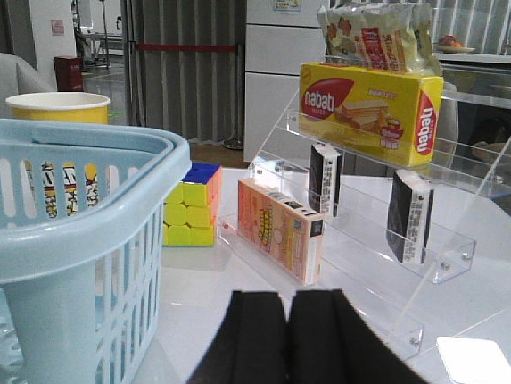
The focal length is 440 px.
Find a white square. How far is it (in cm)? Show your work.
Pixel: (476, 363)
Opposite edges: (442, 360), (510, 366)
Size in the image = √((510 − 442)² + (366 − 360)²) = 68 px
Physical size ≈ 6.1 cm
Depth = focal length × physical size / size in the image = 440 × 6.1 / 68 = 39.5 cm
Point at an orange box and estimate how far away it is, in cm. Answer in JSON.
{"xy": [276, 227], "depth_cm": 52.1}
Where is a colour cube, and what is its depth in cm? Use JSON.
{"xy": [193, 206], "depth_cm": 56.0}
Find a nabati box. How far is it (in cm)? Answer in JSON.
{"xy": [372, 107], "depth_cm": 48.4}
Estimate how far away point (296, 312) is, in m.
0.104
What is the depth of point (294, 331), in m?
0.098
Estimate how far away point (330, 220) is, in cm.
50.9
